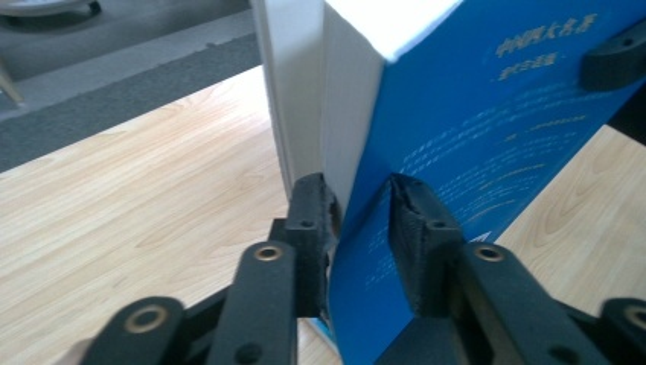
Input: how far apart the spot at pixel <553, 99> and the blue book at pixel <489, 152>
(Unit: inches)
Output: 1.3 inches.
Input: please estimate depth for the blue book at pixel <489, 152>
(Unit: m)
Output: 0.150 meters.
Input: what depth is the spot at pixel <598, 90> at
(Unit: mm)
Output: 129 millimeters.
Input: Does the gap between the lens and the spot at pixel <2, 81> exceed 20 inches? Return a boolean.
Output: True
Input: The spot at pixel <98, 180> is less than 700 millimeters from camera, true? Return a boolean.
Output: True
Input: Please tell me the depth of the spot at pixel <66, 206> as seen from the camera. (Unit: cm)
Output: 36.4 centimeters.
